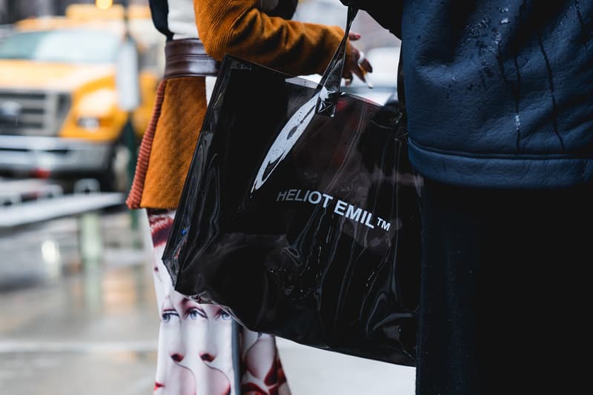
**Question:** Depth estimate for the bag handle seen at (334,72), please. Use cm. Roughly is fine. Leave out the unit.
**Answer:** 193

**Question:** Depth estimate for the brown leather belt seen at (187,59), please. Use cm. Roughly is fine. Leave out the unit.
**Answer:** 240

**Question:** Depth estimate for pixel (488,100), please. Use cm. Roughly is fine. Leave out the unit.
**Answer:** 158

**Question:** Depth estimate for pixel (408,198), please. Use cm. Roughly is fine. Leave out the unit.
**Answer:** 198

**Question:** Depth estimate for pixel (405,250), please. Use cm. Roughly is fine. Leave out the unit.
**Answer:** 195

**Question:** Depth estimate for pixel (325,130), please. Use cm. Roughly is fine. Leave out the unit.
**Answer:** 200

